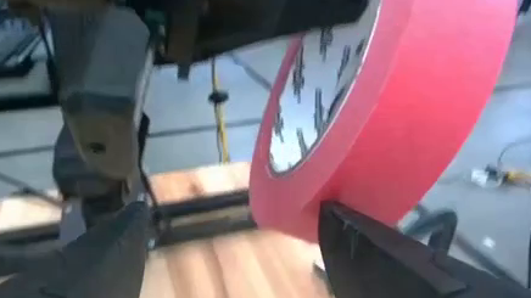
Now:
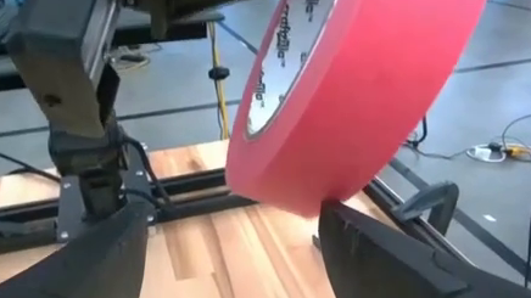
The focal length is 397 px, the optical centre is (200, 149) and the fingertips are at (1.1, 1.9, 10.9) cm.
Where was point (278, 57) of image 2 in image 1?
[294, 94]
